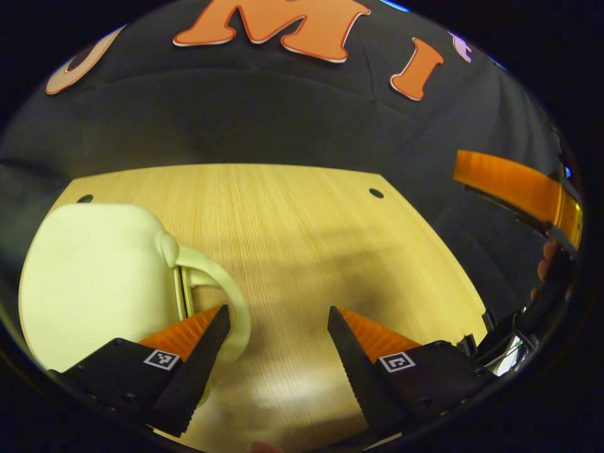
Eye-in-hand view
1. In terms of depth, which comes first from the camera: the spot at (283, 244) or the spot at (399, 142)?
The spot at (283, 244)
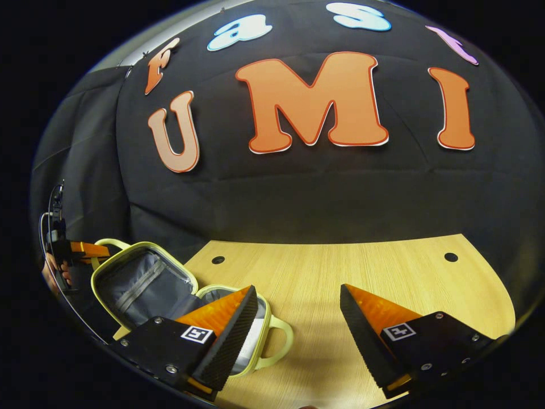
2. In terms of depth, which comes first from the camera: the spot at (279, 183) or the spot at (309, 92)?
The spot at (309, 92)
